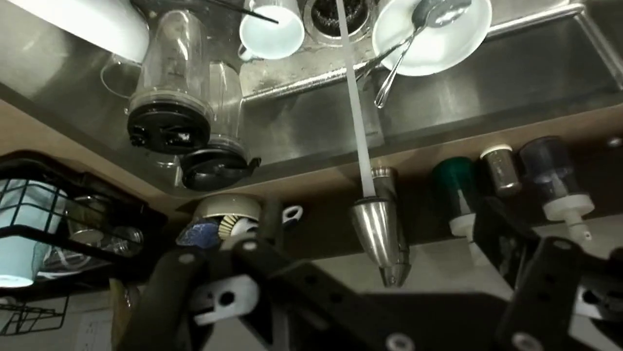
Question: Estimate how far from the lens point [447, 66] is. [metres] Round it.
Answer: 0.56m

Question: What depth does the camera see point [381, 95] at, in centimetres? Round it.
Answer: 59cm

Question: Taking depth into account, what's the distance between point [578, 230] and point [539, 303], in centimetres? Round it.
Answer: 47cm

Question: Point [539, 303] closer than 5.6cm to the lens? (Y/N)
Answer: N

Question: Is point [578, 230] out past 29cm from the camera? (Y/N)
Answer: Y

